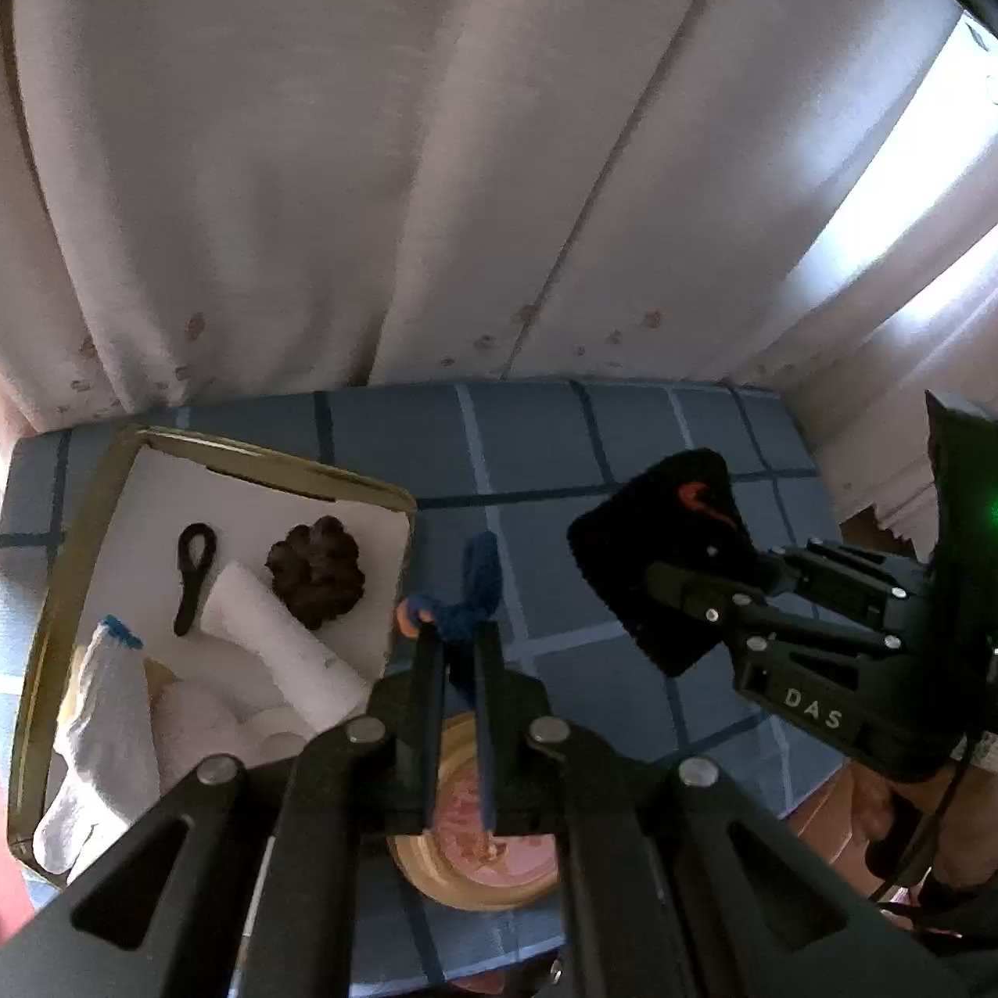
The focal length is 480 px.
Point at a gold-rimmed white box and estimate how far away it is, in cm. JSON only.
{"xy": [80, 543], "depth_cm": 21.5}
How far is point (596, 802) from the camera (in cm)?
6.4
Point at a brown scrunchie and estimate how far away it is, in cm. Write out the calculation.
Position in the image: (317, 570)
Opposite edges: (288, 531), (349, 612)
Apparent size = √((349 − 288)² + (612 − 531)²) = 101 px
Real size ≈ 5.7 cm
Distance from the camera = focal length × real size ÷ apparent size = 480 × 5.7 ÷ 101 = 27.1 cm
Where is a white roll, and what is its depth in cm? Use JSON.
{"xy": [279, 641], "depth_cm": 22.4}
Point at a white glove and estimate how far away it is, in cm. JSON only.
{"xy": [100, 733], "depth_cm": 14.5}
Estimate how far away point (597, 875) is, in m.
0.049
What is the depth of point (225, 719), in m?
0.204
